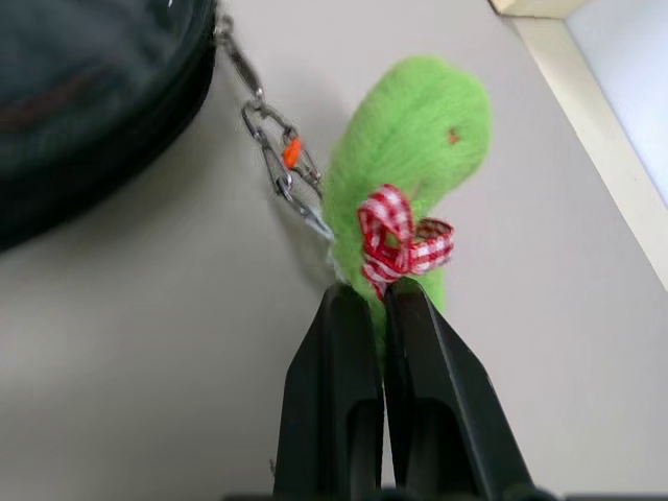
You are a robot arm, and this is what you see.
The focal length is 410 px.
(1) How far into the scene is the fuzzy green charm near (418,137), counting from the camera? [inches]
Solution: 3.5
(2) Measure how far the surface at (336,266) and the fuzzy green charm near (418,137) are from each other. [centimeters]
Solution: 3.3
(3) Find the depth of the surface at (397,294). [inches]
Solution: 3.0
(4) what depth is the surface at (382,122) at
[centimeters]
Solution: 9.0
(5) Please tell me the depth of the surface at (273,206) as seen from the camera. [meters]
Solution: 0.121
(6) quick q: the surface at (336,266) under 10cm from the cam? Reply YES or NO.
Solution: YES
